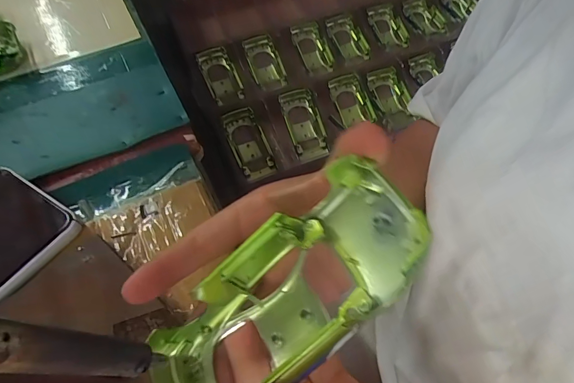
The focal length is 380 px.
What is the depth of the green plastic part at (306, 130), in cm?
60.3
